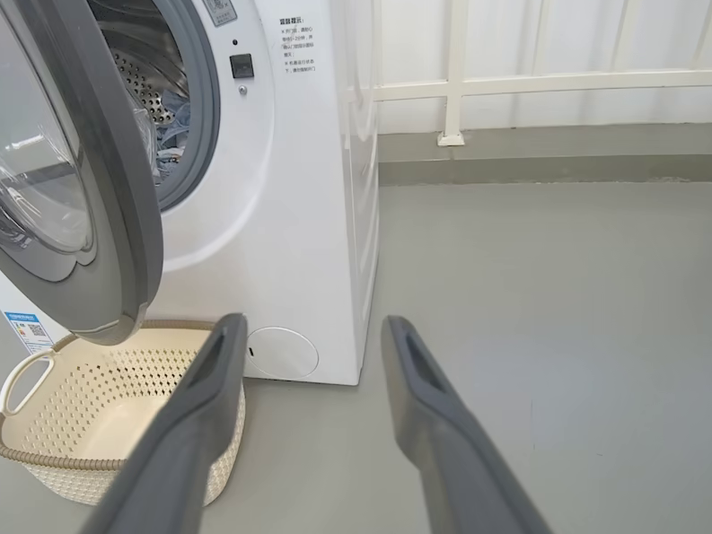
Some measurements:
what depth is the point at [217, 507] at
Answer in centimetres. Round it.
Around 51 cm

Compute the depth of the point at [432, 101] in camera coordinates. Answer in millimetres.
Around 1242 mm

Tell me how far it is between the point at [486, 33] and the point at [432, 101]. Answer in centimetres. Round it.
Around 21 cm

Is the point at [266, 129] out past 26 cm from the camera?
Yes

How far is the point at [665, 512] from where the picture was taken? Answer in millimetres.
Around 497 mm

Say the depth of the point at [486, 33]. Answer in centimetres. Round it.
Around 113 cm

